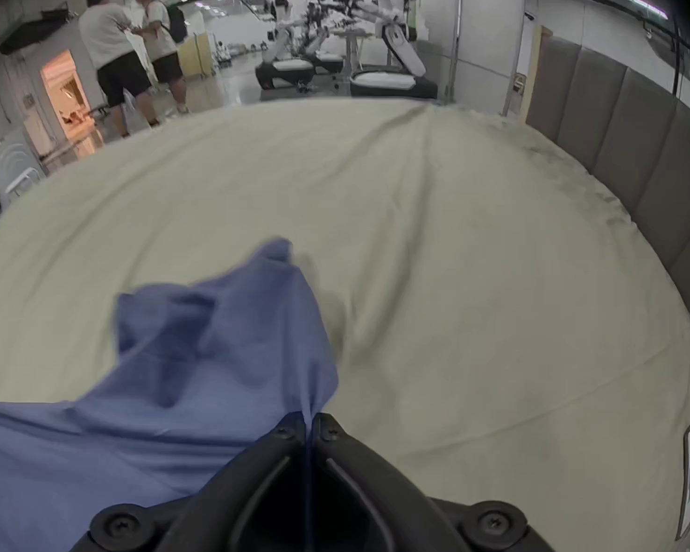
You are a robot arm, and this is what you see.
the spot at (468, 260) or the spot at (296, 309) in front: the spot at (296, 309)
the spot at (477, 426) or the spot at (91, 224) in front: the spot at (477, 426)
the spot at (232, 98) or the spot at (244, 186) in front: the spot at (244, 186)
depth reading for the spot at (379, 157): 13.6 inches
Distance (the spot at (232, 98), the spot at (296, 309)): 150.1 inches
